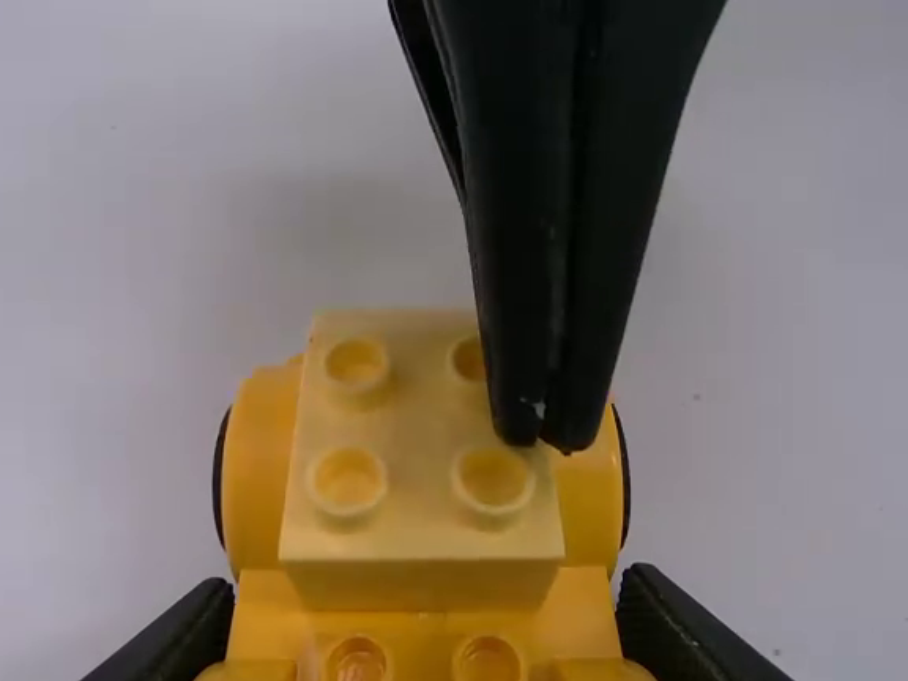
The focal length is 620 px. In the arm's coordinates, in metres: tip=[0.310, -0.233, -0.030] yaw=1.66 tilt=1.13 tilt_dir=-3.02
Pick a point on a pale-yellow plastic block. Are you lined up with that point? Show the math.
Pale-yellow plastic block: pixel (412, 513)
Spot straight below the gripper: (420, 607)
Offset right in the picture ~ 0.002 m
Offset up in the picture ~ 0.000 m
Picture right, in the arm's axes = (cos(yaw), sin(yaw)) = (cos(1.66), sin(1.66)) = (-0.089, 0.996)
Picture up, in the arm's axes = (-sin(yaw), cos(yaw)) = (-0.996, -0.089)
Move = offset right * picture right + offset up * picture up = 0.002 * (-0.089, 0.996) + 0.000 * (-0.996, -0.089) = (0.000, 0.002) m
Target = tip + move = (0.310, -0.233) + (0.000, 0.002) = (0.310, -0.231) m
Length of the move = sqrt(0.000**2 + 0.002**2) = 0.002 m
Lined up (within 0.02 m)? 0.002 < 0.02, so yes
